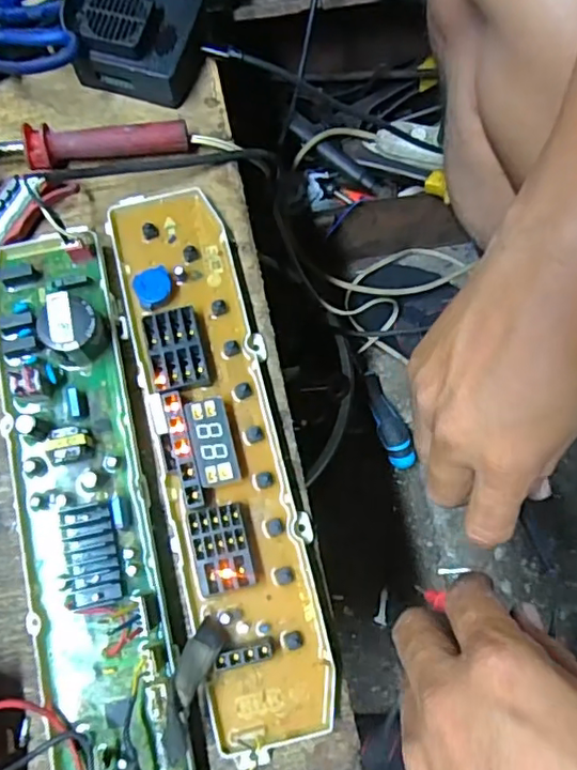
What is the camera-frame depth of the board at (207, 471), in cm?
37.5
